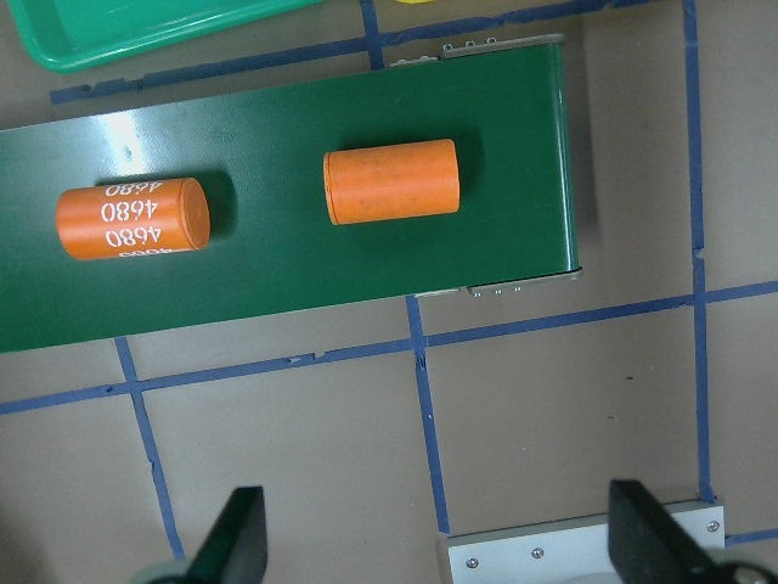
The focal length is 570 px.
- How much should the claw move across and up or down to aim at the smooth orange plastic cylinder near (x=401, y=181)?
- left by 0.2 in; up by 4.1 in
- What distance along the pointing axis separates the jaws from the smooth orange plastic cylinder near (x=401, y=181)?
- approximately 7.8 in
